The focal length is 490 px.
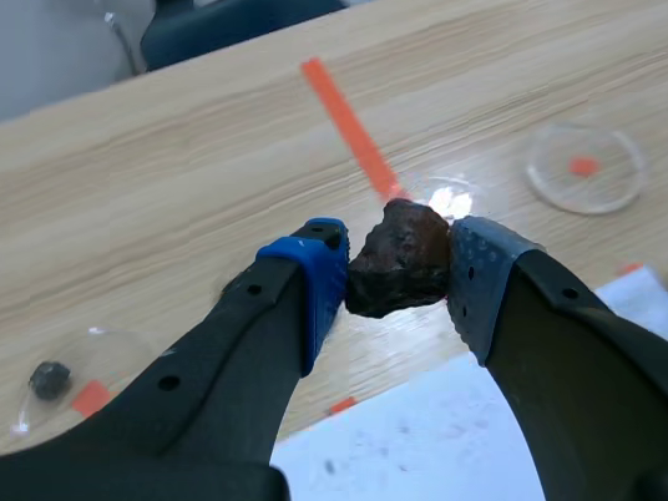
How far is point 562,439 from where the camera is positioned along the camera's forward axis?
0.310ft

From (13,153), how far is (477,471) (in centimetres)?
46.6

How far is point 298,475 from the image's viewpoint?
28.5 cm

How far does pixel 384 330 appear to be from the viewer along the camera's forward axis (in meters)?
0.327

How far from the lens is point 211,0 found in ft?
3.606

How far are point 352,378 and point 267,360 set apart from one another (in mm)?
223

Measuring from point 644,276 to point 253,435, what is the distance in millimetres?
323

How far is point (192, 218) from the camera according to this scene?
39.4 centimetres

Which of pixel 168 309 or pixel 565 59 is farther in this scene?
pixel 565 59

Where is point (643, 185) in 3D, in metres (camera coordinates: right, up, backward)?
(0.239, 0.051, -0.366)

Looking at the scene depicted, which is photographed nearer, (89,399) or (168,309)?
(89,399)

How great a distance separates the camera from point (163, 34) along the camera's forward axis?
3.362ft

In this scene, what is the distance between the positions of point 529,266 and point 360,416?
218 millimetres

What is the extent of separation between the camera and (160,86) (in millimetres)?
484

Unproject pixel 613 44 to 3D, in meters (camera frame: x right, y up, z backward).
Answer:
(0.269, 0.199, -0.453)

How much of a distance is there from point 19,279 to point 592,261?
0.423 meters

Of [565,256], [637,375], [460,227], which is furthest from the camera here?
[565,256]

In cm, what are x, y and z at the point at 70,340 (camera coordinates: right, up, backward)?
(-18.3, -6.3, -34.7)

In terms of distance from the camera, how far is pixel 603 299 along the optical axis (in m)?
0.320

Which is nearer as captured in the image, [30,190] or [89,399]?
[89,399]

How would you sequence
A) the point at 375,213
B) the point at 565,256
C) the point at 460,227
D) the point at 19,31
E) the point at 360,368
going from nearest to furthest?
1. the point at 460,227
2. the point at 360,368
3. the point at 565,256
4. the point at 375,213
5. the point at 19,31

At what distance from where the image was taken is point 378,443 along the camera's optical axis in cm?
29.0

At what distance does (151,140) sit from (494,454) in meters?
0.375
